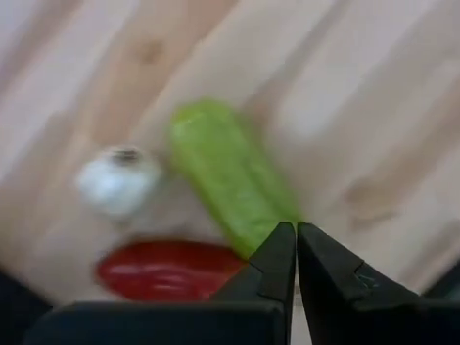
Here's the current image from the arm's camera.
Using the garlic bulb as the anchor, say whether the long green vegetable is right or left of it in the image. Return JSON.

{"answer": "right"}

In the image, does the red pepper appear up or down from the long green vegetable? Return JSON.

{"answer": "down"}

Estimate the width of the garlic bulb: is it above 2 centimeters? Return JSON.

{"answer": true}

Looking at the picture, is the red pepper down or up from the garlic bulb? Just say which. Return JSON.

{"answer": "down"}

